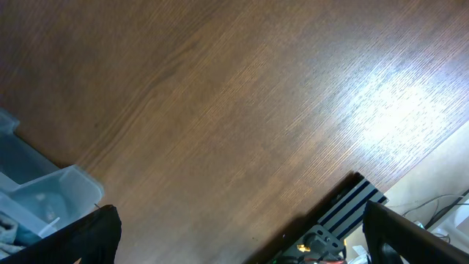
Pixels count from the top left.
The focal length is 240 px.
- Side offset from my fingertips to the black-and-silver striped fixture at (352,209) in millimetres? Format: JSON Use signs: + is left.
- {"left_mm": -189}
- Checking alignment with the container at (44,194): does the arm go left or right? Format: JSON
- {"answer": "left"}
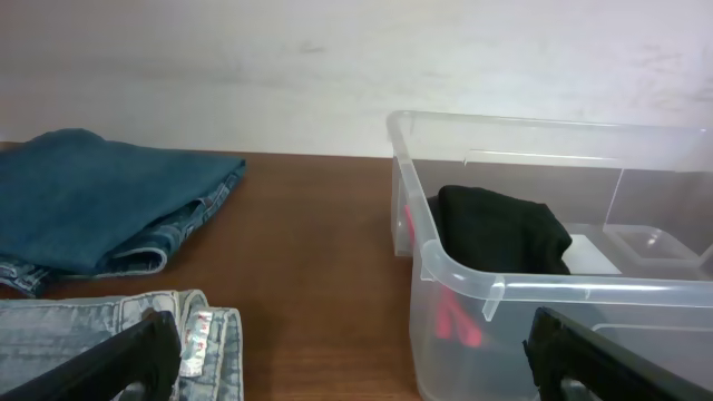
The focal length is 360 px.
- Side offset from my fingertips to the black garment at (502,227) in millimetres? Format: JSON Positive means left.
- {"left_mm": -141}
